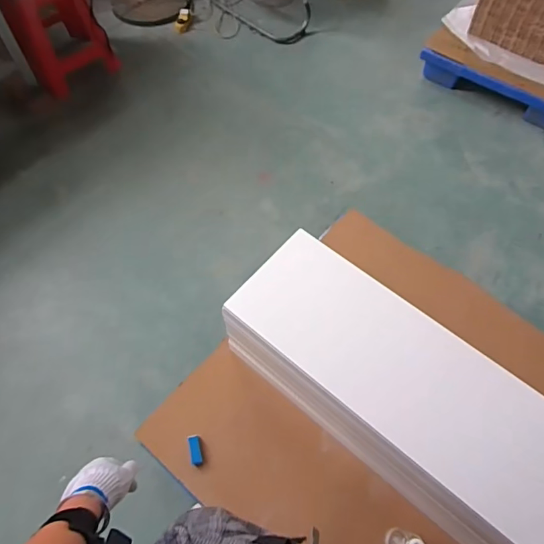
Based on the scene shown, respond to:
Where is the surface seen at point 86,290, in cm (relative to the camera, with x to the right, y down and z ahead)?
(-64.3, 6.2, 155.6)

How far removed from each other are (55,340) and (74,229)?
42.1 centimetres

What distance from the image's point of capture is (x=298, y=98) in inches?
83.41

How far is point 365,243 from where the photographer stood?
4.995 ft

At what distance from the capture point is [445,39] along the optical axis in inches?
83.84

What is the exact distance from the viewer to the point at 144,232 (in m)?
1.652

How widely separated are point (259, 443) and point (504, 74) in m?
1.951

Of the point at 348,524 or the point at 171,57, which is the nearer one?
the point at 348,524

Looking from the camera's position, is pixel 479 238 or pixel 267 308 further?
pixel 479 238

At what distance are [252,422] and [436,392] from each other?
1.582 ft

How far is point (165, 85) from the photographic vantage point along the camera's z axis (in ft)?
6.991

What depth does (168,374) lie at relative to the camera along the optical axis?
1459mm

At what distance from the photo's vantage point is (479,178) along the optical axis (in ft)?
6.380

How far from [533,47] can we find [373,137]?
2.810 ft

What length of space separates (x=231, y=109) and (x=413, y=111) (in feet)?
2.806

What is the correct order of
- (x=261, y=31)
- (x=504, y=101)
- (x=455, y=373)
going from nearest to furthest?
(x=455, y=373) → (x=504, y=101) → (x=261, y=31)

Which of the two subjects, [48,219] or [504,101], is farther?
[504,101]

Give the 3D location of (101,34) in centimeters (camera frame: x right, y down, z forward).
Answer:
(-76.7, -106.9, 200.3)

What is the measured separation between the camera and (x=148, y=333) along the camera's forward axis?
4.900ft

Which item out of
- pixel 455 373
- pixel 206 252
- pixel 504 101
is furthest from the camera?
pixel 504 101

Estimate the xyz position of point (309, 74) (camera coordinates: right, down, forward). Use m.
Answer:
(0.184, -0.973, 2.198)

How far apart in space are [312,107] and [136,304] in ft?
4.066

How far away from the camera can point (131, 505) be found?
1248 mm
